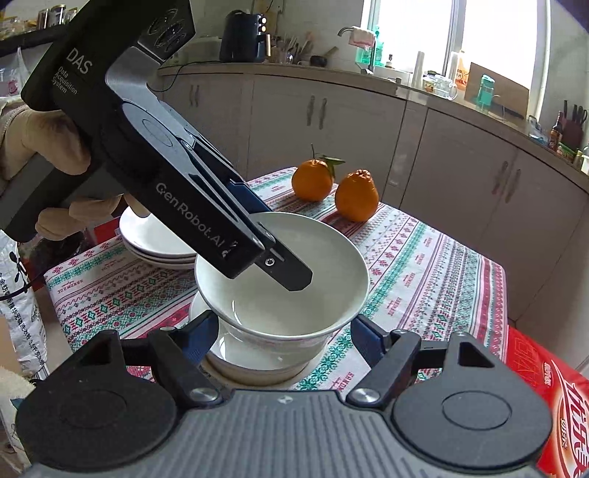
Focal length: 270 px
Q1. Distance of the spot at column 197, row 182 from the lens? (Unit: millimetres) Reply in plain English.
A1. Approximately 97 mm.

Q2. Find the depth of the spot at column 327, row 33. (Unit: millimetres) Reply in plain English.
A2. 1256 mm, roughly.

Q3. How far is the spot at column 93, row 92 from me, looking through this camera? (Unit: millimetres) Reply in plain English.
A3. Looks like 76 mm.

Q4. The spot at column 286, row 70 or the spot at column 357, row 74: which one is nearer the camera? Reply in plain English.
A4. It's the spot at column 357, row 74.

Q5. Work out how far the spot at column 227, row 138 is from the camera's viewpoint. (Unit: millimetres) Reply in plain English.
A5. It's about 1448 mm away.

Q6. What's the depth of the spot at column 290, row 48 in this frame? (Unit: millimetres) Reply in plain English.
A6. Close to 1371 mm.

